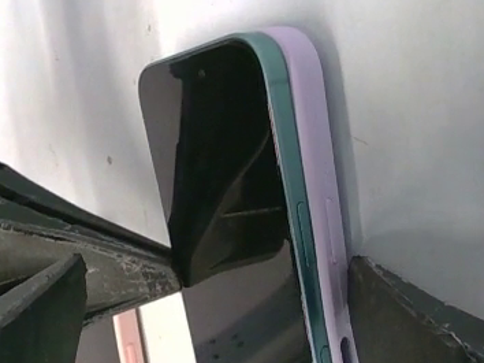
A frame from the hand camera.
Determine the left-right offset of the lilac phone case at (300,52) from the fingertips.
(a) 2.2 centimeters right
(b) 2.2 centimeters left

(a) 2.2 centimeters right

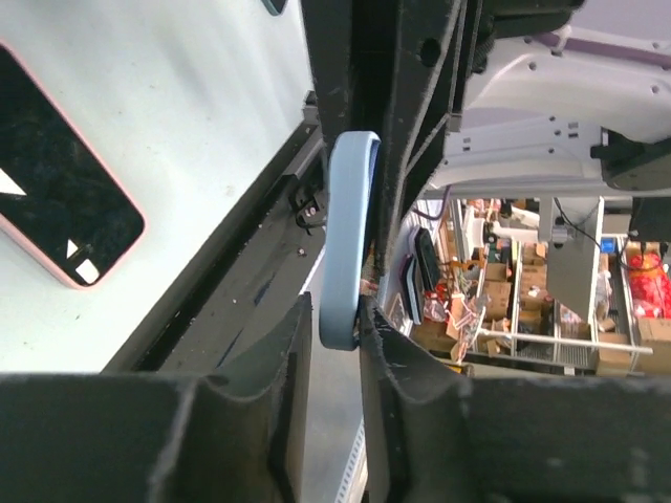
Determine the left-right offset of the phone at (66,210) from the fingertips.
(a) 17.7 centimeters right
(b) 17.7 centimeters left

(b) 17.7 centimeters left

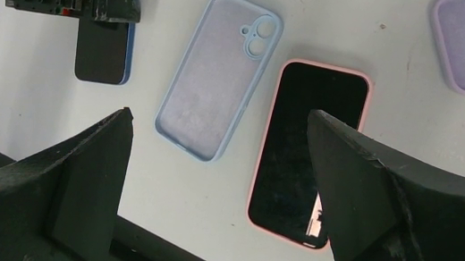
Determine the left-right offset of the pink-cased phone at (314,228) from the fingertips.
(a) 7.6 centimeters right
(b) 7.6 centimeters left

(a) 7.6 centimeters right

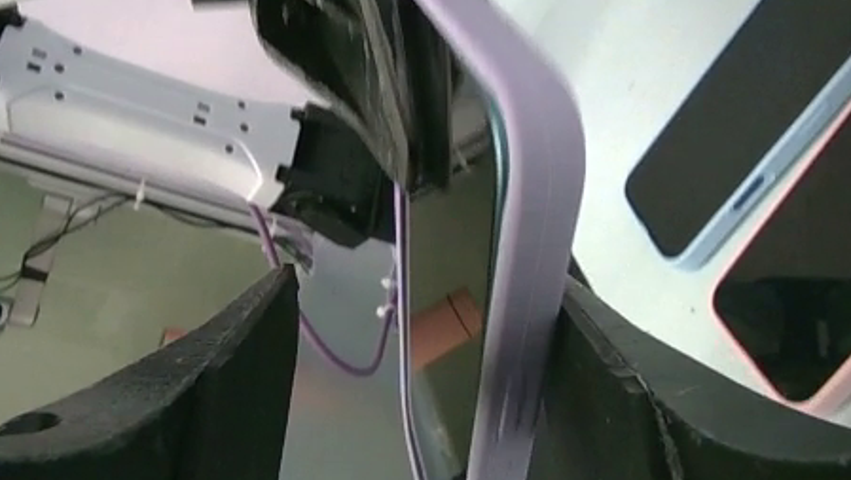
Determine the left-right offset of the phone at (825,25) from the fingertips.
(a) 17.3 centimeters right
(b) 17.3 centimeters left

(a) 17.3 centimeters right

